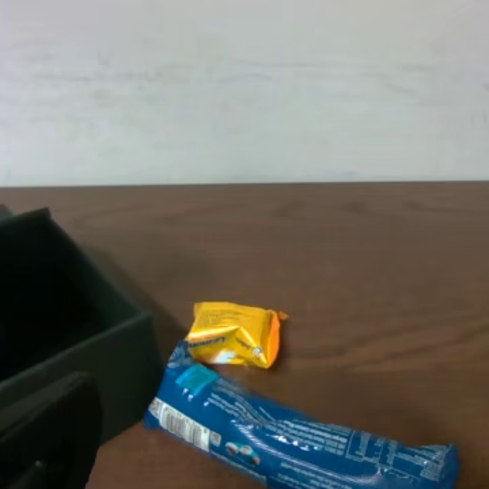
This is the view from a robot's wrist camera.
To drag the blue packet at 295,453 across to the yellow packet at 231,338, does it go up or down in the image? up
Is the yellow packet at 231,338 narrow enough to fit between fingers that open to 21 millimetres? no
